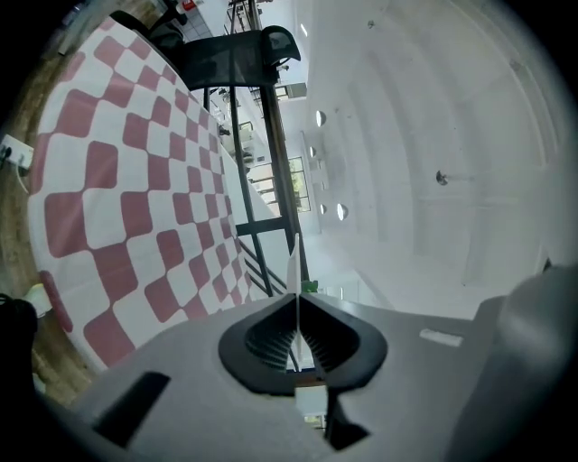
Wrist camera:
Query: How far away from the viewer does the point at x=199, y=284 sit (m)?
Result: 0.340 m.
Query: Could you check which is nearer to the camera, the point at x=279, y=139 or the point at x=206, y=188?
Result: The point at x=206, y=188.
Query: What's the camera's distance to the point at x=217, y=208 (m)?
Result: 0.511 m.
Query: What is the direct line distance between the point at x=279, y=139 and the point at x=178, y=227 (m)?
Result: 0.626 m.
Query: What is the distance between the camera and the point at x=178, y=227 (m)?
Result: 0.305 m.
Query: From the camera's point of view, which is nearer: the point at x=170, y=240 or the point at x=273, y=152?
Result: The point at x=170, y=240.
Query: How far is the point at x=217, y=208 from the point at x=273, y=152 (m)?
Result: 0.410 m.
